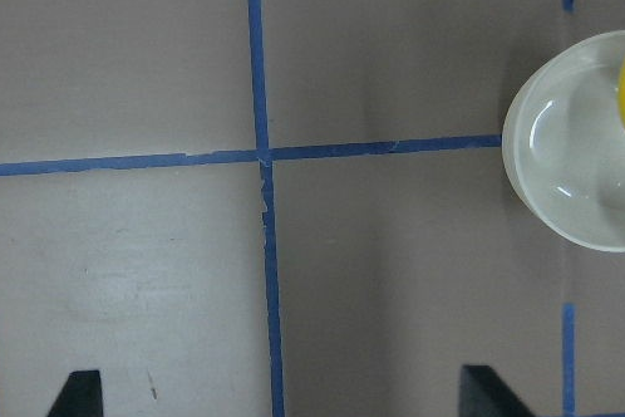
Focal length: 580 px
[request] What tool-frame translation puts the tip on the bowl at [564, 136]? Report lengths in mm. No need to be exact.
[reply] Should be 247 millimeters to the right, 50 millimeters up and 308 millimeters forward.
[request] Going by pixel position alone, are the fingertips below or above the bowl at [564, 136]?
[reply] In the photo, the fingertips are below the bowl at [564, 136].
